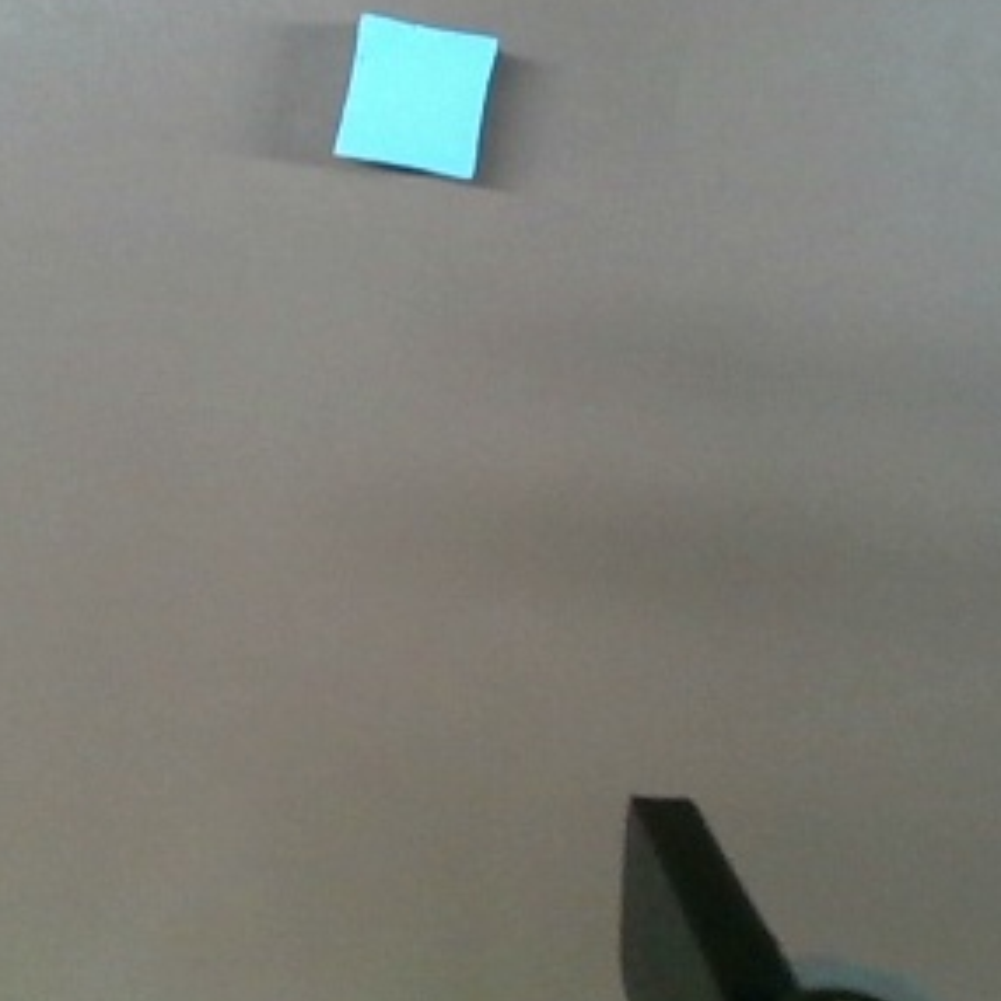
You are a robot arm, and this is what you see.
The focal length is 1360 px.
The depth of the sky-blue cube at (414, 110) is 56.5 centimetres.
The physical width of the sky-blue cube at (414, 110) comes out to 5.7 centimetres.
